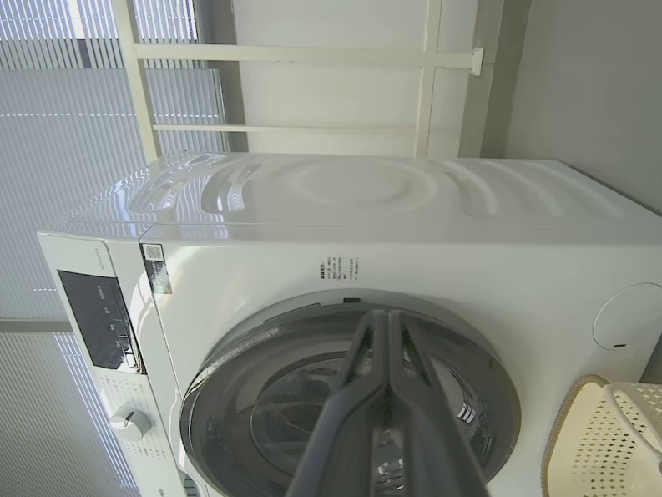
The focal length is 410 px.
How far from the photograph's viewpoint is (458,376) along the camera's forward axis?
48.8cm

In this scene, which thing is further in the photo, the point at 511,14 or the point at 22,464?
the point at 22,464

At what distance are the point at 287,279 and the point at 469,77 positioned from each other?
92.8cm

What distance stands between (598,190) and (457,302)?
1.068 ft

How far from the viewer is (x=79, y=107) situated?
1330 millimetres

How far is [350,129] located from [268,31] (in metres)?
0.34

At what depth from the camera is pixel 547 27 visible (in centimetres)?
84.3

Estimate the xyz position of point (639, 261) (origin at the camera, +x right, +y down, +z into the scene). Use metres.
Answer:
(0.371, 0.015, 0.449)

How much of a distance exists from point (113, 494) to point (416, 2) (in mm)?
2521

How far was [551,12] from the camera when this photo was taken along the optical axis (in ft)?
2.72

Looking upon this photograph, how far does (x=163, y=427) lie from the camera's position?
614 millimetres

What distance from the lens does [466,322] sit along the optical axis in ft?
1.54

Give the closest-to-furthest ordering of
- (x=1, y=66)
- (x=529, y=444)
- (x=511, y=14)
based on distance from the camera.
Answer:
1. (x=529, y=444)
2. (x=511, y=14)
3. (x=1, y=66)

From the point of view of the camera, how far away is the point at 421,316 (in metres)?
0.45

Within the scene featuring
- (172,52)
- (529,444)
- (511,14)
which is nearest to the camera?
(529,444)

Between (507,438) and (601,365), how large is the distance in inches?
6.55

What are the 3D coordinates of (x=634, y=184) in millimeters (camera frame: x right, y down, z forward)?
(473, -101, 587)

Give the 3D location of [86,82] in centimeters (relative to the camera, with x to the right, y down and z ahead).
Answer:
(-73.1, -50.0, 129.9)

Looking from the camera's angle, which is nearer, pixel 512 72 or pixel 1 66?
pixel 512 72

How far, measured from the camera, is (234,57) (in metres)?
1.06

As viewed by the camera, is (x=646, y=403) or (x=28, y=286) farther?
(x=28, y=286)

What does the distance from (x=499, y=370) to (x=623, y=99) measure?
0.50m

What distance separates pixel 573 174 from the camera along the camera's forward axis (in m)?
0.67
